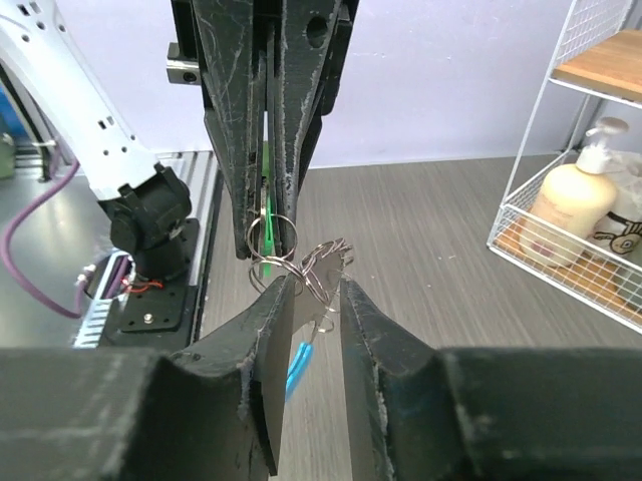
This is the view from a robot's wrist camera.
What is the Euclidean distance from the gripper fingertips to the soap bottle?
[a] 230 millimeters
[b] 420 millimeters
b
